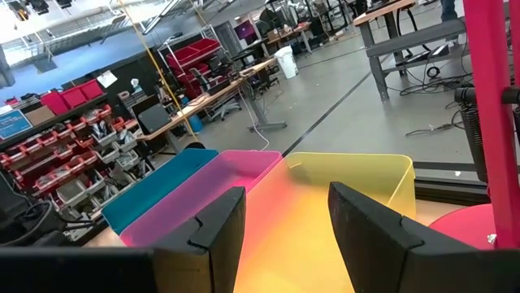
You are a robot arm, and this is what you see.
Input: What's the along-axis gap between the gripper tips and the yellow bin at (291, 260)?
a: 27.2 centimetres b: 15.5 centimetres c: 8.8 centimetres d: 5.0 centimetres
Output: b
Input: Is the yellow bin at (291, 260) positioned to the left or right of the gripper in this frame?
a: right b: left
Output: a
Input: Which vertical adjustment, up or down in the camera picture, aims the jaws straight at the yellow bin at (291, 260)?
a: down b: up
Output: a
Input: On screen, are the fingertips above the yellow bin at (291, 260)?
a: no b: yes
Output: b
